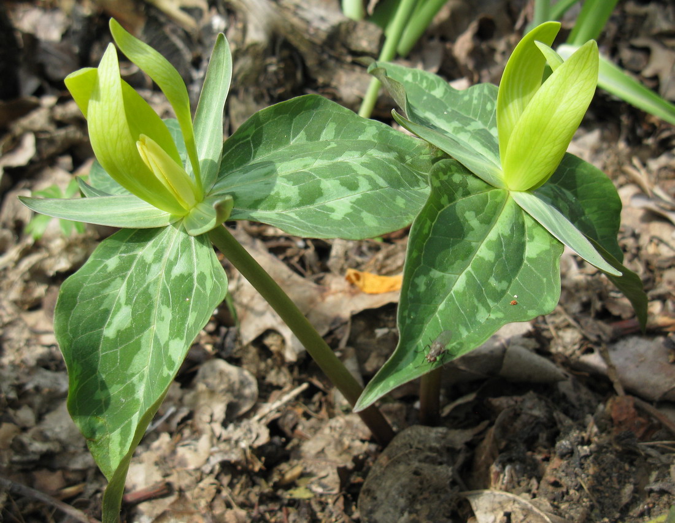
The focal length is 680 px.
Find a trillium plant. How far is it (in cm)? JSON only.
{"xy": [499, 205], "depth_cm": 20.1}
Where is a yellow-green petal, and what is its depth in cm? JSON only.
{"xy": [164, 83], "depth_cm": 18.7}
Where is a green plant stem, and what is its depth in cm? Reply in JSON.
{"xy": [299, 329], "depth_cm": 21.4}
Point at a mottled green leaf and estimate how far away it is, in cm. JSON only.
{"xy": [131, 335], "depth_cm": 18.8}
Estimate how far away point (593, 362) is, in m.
0.284
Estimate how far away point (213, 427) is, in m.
0.281
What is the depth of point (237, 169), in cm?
20.9
